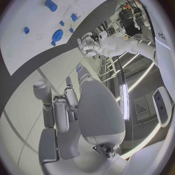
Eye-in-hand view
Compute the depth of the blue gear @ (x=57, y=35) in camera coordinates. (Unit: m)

0.184 m

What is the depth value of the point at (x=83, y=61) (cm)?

131.7 cm

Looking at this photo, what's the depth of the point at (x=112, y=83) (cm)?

317.1 cm

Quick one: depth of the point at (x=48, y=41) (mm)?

172 mm

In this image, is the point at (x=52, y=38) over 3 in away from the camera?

Yep

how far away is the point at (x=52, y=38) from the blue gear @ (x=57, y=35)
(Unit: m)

0.026 m

